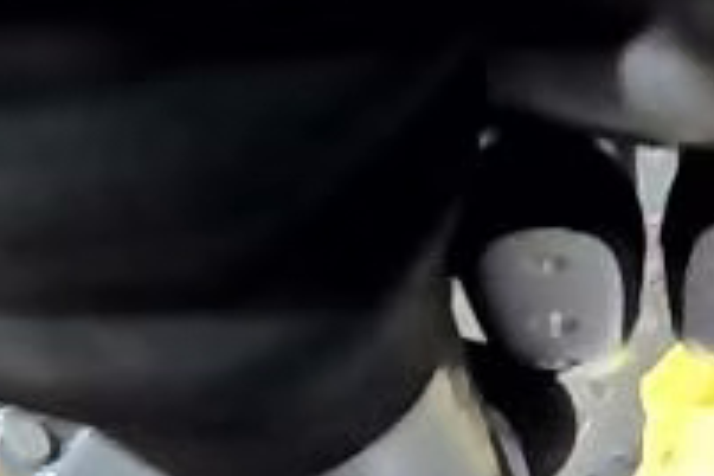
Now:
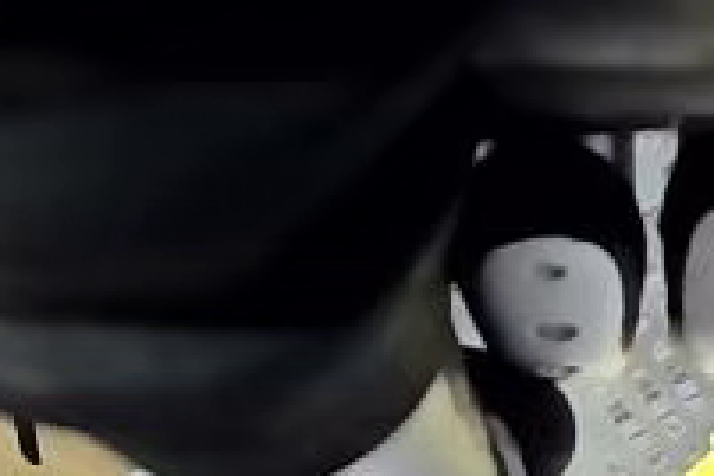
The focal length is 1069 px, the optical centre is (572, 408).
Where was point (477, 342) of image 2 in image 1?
on the gripper
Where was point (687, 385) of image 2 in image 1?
out of view
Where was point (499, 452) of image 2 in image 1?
on the gripper
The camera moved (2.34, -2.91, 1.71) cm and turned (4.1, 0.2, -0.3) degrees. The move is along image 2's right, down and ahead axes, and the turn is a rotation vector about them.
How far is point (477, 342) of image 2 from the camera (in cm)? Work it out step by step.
In image 1: it moves with the camera, so can't triangulate
Estimated depth ≈ 10.5 cm
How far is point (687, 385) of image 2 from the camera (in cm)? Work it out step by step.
In image 1: out of view, so can't triangulate
Estimated depth ≈ 31.8 cm
